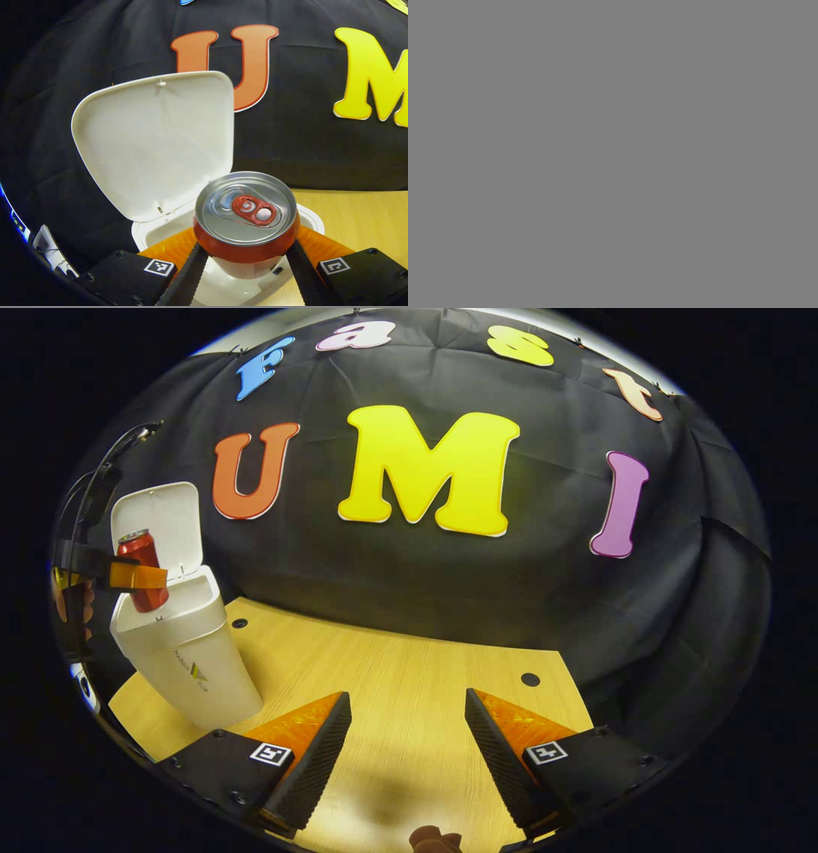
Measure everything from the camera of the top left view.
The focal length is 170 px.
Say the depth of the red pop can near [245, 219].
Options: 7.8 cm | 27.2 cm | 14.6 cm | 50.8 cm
7.8 cm
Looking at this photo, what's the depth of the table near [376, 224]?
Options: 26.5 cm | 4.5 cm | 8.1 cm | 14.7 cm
26.5 cm
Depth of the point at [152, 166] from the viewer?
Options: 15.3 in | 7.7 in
7.7 in
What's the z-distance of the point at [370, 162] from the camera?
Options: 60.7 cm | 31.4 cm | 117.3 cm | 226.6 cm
31.4 cm
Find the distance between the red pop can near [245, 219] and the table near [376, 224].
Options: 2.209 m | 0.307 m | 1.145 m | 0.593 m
0.593 m
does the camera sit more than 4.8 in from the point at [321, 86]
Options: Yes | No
Yes
